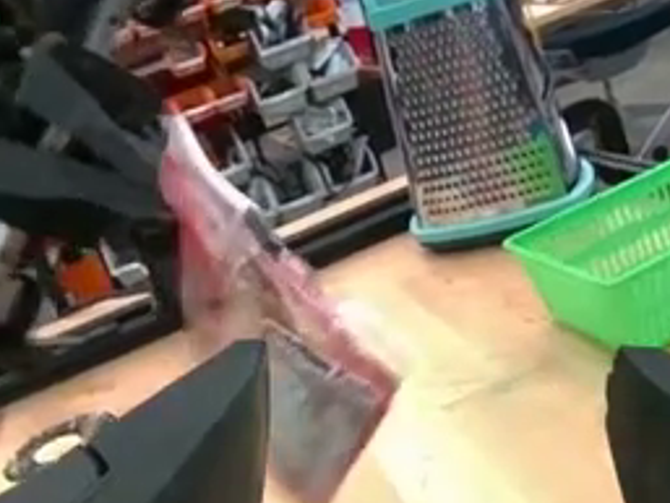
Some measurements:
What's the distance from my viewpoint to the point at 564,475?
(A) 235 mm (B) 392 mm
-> (B) 392 mm
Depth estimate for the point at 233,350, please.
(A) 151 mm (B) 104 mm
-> (B) 104 mm
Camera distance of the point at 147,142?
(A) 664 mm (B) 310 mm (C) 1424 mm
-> (B) 310 mm
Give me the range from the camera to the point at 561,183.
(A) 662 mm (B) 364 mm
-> (A) 662 mm
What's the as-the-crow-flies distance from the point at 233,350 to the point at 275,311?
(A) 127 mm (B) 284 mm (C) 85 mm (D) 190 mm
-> (A) 127 mm
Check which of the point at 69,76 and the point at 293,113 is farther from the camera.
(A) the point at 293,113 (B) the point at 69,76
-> (A) the point at 293,113
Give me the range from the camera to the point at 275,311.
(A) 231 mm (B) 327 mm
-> (A) 231 mm
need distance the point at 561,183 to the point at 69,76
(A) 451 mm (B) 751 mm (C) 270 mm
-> (A) 451 mm
